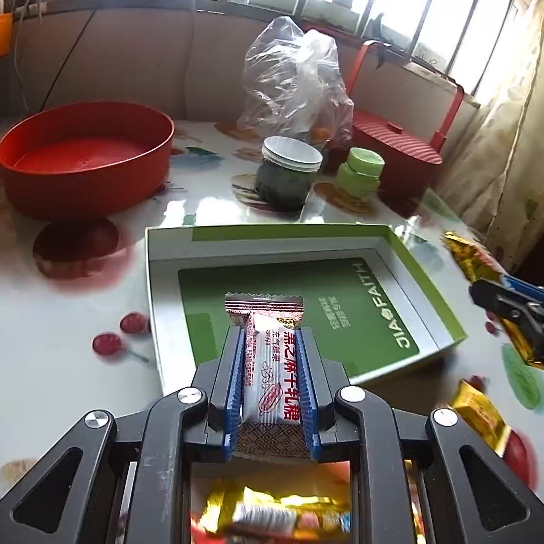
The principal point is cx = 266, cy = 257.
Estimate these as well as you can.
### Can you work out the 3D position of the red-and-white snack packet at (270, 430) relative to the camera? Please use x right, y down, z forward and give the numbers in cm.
(0.1, 5.4, 8.6)

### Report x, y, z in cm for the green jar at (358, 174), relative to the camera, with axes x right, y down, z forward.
(12.4, -11.4, 38.9)

